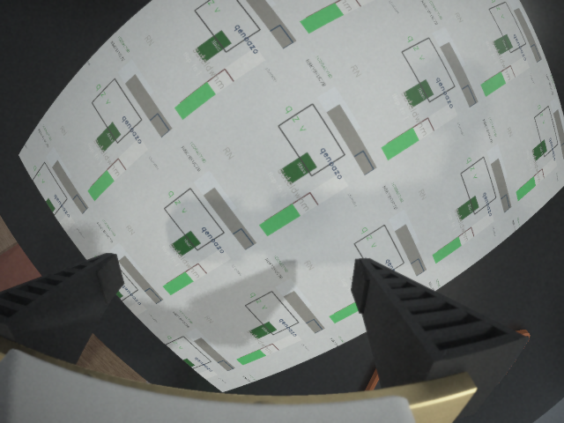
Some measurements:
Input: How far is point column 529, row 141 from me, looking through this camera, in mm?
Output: 116mm
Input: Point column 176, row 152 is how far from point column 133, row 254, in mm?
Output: 62mm
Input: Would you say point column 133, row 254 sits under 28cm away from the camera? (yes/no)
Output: yes
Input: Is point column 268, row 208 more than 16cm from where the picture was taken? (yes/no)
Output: no
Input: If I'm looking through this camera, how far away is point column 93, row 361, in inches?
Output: 35.8in
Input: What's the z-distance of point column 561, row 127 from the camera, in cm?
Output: 11.2cm
